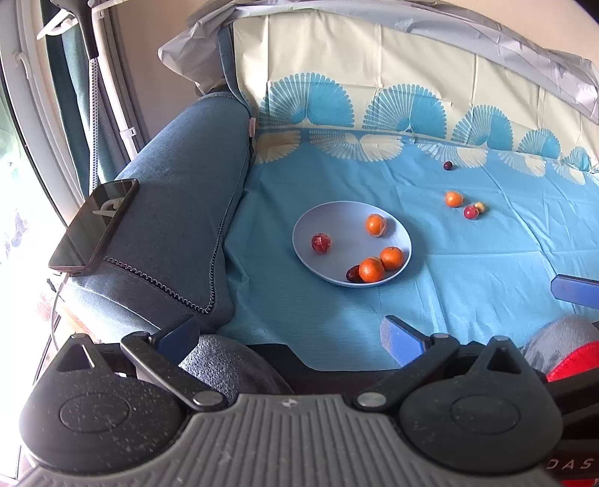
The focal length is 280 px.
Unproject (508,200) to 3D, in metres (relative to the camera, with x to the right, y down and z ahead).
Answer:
(0.549, -0.125, 0.541)

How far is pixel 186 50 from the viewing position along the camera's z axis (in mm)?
579

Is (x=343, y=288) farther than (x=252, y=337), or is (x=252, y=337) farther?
(x=343, y=288)

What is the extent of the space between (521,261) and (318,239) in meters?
0.41

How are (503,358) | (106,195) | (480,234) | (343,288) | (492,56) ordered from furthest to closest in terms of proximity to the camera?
(492,56), (480,234), (343,288), (106,195), (503,358)

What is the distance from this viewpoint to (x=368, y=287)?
401 mm

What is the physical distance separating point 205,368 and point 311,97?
705 millimetres

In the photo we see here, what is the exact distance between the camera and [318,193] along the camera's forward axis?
1.908 ft

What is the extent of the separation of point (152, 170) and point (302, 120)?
0.49 metres

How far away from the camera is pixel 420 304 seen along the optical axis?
1.242 ft

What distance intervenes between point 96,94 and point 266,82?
1.553 feet

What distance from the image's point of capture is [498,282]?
0.39 m

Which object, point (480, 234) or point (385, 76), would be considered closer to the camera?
point (480, 234)

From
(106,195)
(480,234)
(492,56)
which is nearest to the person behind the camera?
(106,195)

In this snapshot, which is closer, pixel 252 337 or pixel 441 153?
pixel 252 337

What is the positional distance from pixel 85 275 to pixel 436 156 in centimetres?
82.3

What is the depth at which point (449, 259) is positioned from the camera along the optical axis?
17.05 inches

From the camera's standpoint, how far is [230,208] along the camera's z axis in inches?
20.00

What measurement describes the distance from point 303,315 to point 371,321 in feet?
0.31

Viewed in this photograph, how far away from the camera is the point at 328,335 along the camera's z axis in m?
0.35

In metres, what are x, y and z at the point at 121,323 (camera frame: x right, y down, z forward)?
(-0.187, 0.080, 0.257)

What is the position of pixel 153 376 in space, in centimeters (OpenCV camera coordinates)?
(-4.0, 3.6, 6.8)

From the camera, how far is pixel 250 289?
1.321 ft
